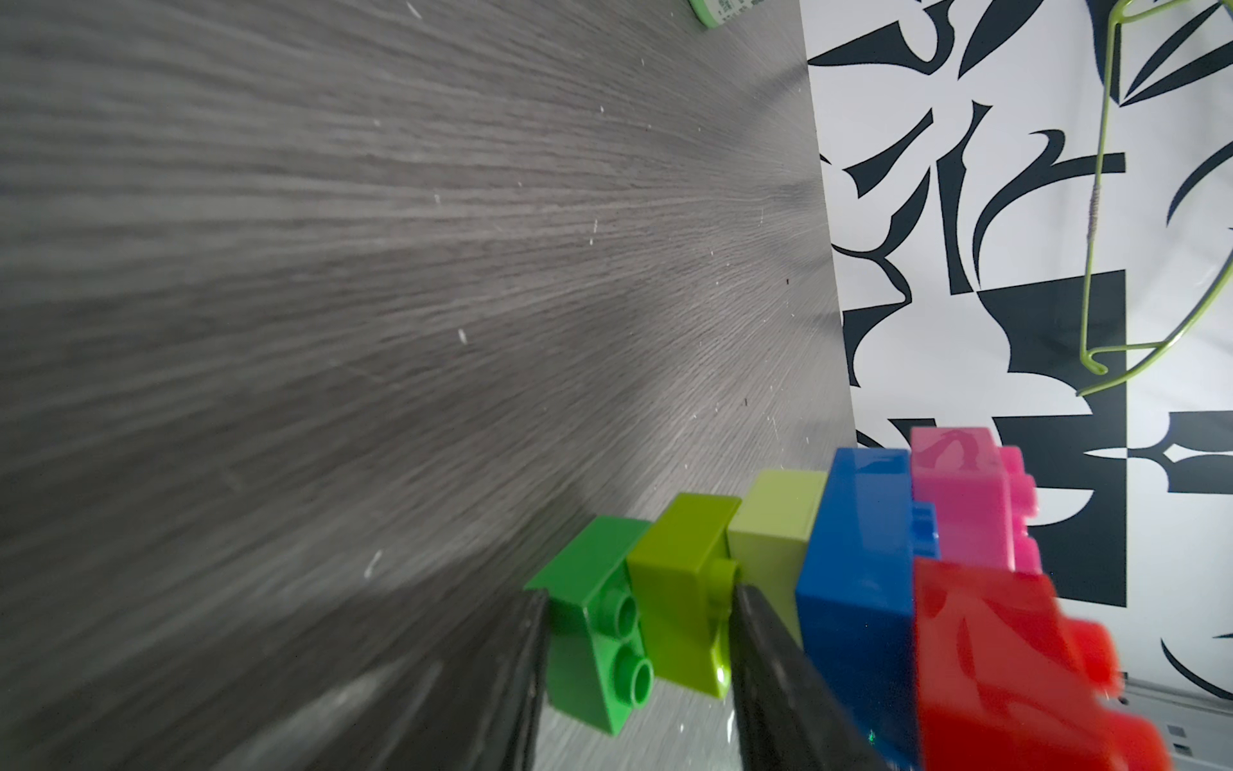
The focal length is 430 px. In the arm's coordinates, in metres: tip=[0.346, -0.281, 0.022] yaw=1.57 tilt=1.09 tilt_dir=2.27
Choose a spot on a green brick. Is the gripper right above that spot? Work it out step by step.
Green brick: at (595, 634)
Spot straight below the gripper: (624, 615)
Offset right in the picture ≈ -0.018 m
Offset up in the picture ≈ 0.004 m
Picture right, in the arm's axes = (cos(yaw), sin(yaw)) = (cos(1.57), sin(1.57)) = (0.001, 1.000)
Picture up, in the arm's axes = (-sin(yaw), cos(yaw)) = (-1.000, 0.001)
Move = offset right × picture right + offset up × picture up = -0.018 × (0.001, 1.000) + 0.004 × (-1.000, 0.001) = (-0.004, -0.018) m
Goal = tip + move = (0.346, -0.281) + (-0.004, -0.018) = (0.342, -0.299) m
Length of the move = √((-0.004)² + (-0.018)²) = 0.018 m
Lined up (within 0.02 m)? 0.018 < 0.02, so yes
